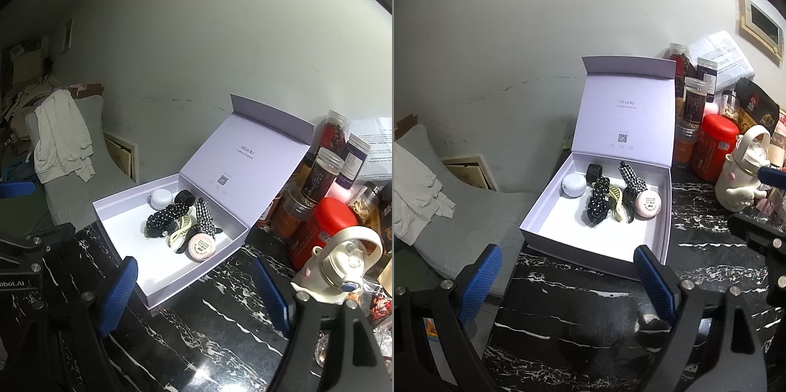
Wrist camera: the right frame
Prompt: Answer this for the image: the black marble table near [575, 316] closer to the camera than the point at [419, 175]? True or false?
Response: true

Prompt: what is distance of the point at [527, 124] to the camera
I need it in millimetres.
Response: The point at [527, 124] sits about 621 millimetres away.

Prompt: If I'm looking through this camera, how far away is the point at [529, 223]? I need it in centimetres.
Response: Roughly 30.9 centimetres.

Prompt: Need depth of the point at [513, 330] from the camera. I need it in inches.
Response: I'd say 8.5 inches.

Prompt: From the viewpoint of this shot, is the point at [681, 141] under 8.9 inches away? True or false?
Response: false

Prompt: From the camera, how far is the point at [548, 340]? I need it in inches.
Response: Estimated at 8.2 inches.

